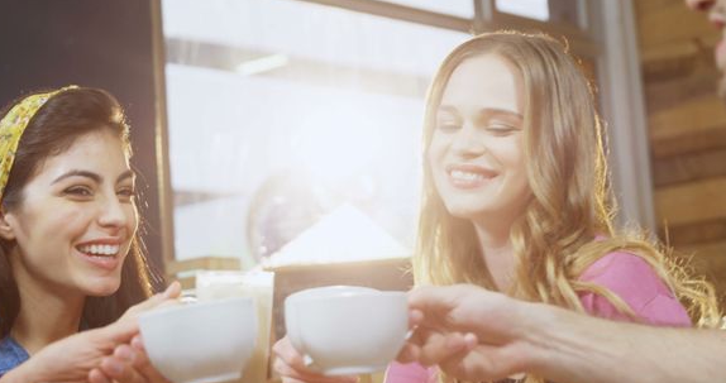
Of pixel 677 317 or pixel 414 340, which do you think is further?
pixel 677 317

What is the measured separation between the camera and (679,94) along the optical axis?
15.4ft

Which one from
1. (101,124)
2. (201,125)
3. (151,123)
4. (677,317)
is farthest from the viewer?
(201,125)

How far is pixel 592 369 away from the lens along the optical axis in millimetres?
1113

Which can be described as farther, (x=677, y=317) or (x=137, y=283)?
(x=137, y=283)

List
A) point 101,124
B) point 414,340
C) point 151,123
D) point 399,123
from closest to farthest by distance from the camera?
point 414,340 → point 101,124 → point 151,123 → point 399,123

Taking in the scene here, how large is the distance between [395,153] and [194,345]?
3.61 metres

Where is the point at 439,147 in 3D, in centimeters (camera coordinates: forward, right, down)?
(163, 12, -7)

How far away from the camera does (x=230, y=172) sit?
4.12m

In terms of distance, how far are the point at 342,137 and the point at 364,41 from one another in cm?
42

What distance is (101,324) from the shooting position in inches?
68.2

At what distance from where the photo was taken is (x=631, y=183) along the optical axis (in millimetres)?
4803

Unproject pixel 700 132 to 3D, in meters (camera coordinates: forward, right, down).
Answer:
(4.56, 1.51, -0.27)

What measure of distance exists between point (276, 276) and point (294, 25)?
2161mm

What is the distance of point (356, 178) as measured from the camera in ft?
14.3

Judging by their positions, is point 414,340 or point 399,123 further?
point 399,123

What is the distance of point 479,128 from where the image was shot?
1611mm

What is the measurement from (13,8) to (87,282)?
1450 mm

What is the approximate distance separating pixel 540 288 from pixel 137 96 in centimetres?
186

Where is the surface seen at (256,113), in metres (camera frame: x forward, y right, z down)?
(4.15, -0.44, -0.32)

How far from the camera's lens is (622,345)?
1119 mm

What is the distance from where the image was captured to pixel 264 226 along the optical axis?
4102 millimetres

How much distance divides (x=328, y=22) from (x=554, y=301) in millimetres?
2835
